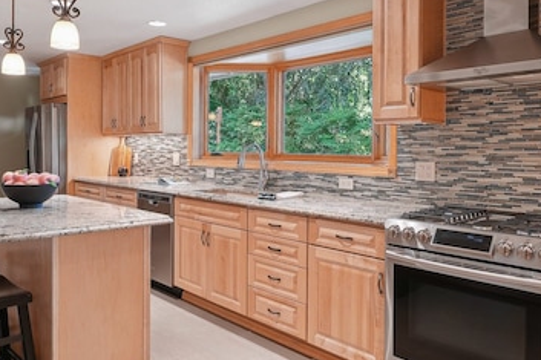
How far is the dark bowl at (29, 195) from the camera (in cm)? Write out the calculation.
Endpoints: (2, 191), (57, 189)
True size: about 29.8 cm
Size in the image = sqrt((57 - 2)^2 + (191 - 189)^2) = 55 px
Focal length: about 480 px
Distance = focal length * true size / size in the image = 480 * 29.8 / 55 = 260.1 cm
